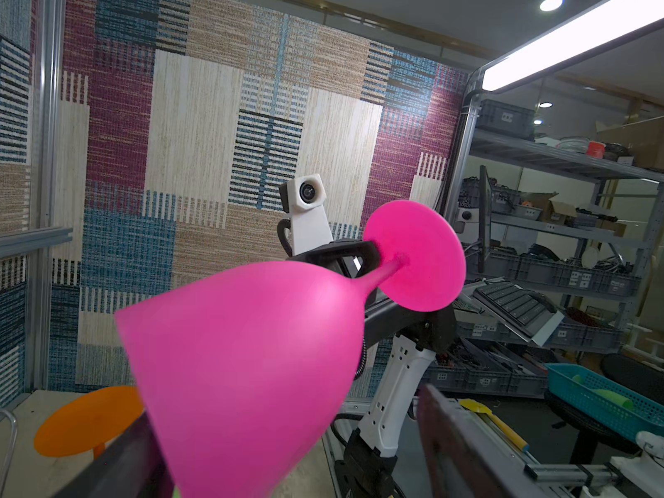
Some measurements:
[INFO] the spot at (232, 67) z distance from camera (inches): 24
[INFO] farther from lens, the spot at (414, 420) or the spot at (4, 135): spot at (414, 420)
[INFO] extra camera distance the spot at (564, 406) compared to the spot at (206, 95) (inches): 34
[INFO] the spot at (469, 481) camera depth (inches): 3
[INFO] distance from camera to the spot at (35, 459) (inches): 18
